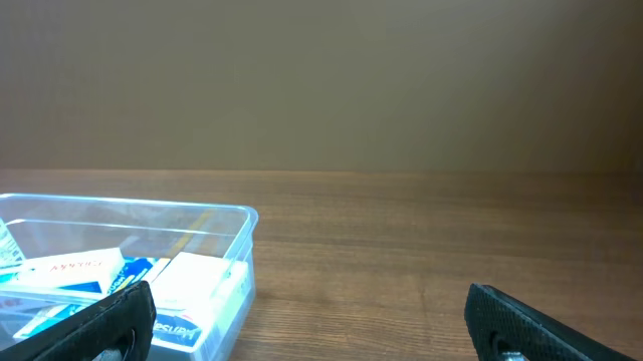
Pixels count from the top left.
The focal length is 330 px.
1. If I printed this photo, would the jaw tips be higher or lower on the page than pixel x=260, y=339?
The jaw tips are higher in the photo.
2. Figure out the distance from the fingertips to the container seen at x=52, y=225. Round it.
The fingertips are 16 in from the container seen at x=52, y=225.
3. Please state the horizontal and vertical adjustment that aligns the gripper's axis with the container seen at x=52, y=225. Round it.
Aligning the claw with the container seen at x=52, y=225 in the gripper frame takes 12 in left and 5 in down.
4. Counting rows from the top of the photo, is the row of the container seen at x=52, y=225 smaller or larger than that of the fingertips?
The row number is smaller for the container seen at x=52, y=225.
